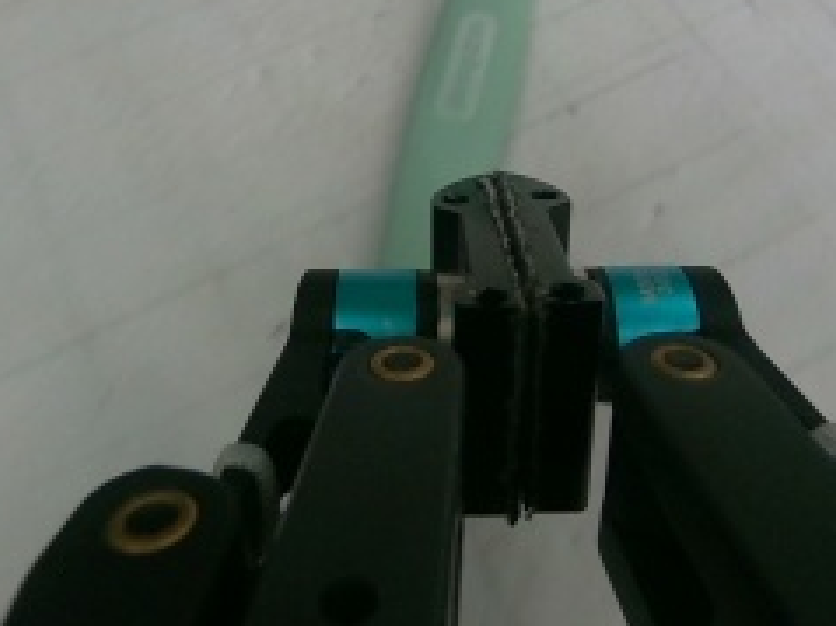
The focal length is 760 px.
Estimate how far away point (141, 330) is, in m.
0.127
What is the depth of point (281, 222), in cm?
13.4
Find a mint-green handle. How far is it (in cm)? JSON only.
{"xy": [463, 99], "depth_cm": 14.2}
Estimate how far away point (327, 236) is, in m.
0.133
